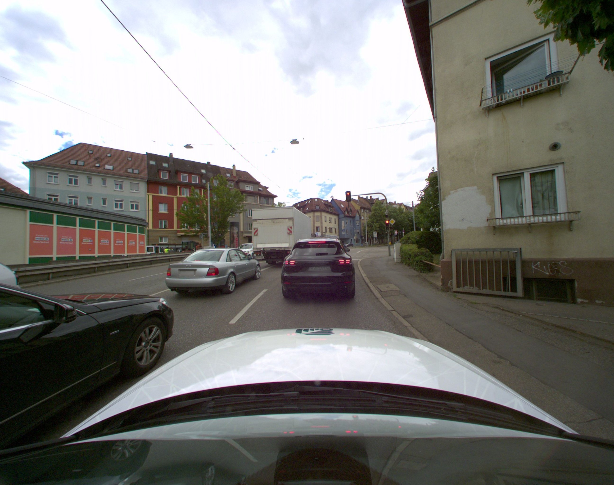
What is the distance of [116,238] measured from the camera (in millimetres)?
15957

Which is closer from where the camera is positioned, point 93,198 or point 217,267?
point 217,267

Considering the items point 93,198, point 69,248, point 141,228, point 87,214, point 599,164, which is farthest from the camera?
point 93,198

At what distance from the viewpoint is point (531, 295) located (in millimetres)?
5460

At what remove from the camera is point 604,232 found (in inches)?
186

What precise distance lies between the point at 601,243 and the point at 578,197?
1.02 m

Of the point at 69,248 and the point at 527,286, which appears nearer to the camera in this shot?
the point at 527,286

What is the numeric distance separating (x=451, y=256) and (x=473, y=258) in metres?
0.48

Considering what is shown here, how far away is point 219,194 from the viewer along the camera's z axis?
27.6 metres

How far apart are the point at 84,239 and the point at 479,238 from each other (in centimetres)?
1947

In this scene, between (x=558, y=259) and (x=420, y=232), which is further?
(x=420, y=232)

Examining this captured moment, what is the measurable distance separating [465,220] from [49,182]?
178ft

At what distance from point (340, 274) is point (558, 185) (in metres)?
5.26

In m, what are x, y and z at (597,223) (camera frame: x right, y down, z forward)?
(5.95, -0.37, 4.78)

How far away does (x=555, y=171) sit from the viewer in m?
5.18

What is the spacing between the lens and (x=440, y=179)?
642 cm

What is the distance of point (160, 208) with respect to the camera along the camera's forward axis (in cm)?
4464

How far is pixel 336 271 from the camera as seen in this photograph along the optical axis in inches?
220

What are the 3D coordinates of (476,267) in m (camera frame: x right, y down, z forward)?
(4.18, 0.67, 5.82)

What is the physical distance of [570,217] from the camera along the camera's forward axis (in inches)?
193

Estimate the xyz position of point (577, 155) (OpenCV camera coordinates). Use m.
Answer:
(5.75, -1.82, 4.97)

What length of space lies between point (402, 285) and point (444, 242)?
1.71m

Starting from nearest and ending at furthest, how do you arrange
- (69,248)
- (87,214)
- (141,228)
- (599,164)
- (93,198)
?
(599,164), (69,248), (87,214), (141,228), (93,198)
